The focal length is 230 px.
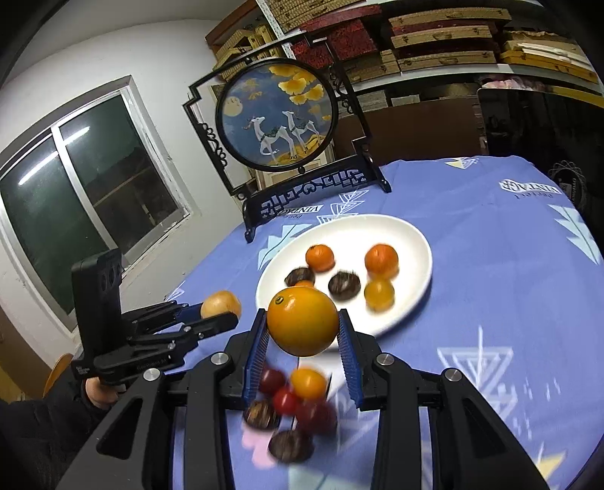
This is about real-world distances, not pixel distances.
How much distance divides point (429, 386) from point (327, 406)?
0.143m

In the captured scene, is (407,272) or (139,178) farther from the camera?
(139,178)

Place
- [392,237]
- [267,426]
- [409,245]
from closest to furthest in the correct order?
1. [267,426]
2. [409,245]
3. [392,237]

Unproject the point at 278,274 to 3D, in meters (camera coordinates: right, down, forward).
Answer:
(-0.043, 0.030, 0.388)

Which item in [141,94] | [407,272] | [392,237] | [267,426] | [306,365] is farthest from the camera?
[141,94]

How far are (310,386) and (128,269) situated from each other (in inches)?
52.75

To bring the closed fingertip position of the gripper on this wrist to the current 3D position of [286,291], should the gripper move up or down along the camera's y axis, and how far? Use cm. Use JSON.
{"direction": "up", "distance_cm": 1.9}

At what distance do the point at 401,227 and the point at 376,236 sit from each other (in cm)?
4.9

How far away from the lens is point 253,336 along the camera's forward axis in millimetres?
94

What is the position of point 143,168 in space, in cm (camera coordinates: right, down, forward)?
(-102.5, -56.5, 115.0)

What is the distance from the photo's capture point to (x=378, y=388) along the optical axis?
66mm

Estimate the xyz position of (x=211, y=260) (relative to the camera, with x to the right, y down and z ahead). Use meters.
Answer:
(-0.250, 0.009, 0.596)

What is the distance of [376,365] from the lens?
74 mm

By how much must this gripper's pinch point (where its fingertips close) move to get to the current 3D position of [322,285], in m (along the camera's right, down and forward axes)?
(0.026, 0.007, 0.217)

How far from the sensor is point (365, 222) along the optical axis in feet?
1.296

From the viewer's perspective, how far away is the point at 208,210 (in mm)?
1450

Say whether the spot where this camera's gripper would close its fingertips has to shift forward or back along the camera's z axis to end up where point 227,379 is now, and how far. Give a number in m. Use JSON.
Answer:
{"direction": "back", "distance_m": 0.059}

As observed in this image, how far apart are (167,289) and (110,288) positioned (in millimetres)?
1275

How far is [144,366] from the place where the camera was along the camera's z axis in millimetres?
129

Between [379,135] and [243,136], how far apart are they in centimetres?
87.3

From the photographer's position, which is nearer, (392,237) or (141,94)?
(392,237)

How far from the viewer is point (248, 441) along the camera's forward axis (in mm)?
189

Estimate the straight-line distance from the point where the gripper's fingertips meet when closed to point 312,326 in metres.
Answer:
0.027

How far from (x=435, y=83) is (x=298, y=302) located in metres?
1.333

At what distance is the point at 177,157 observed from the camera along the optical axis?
4.028 feet

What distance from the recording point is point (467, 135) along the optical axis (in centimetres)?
81.4

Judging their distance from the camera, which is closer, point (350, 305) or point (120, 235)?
point (350, 305)
